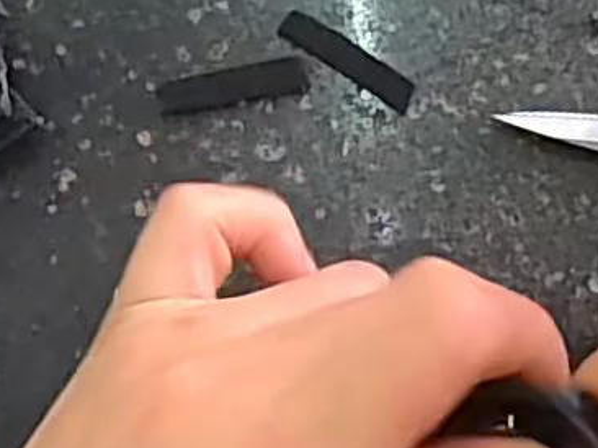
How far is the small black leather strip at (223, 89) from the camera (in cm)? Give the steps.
Edges: (156, 101), (309, 75)
Actual span ≈ 4.2 cm
Span in pixels = √((309 - 156)² + (101 - 75)²) = 155 px
Focal length ≈ 980 px
Depth = focal length × actual span / span in pixels = 980 × 4.2 / 155 = 26.6 cm
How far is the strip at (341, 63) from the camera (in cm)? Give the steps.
Edges: (283, 18), (412, 101)
Actual span ≈ 4.1 cm
Span in pixels = √((412 - 283)² + (101 - 18)²) = 153 px
Depth = focal length × actual span / span in pixels = 980 × 4.1 / 153 = 26.3 cm
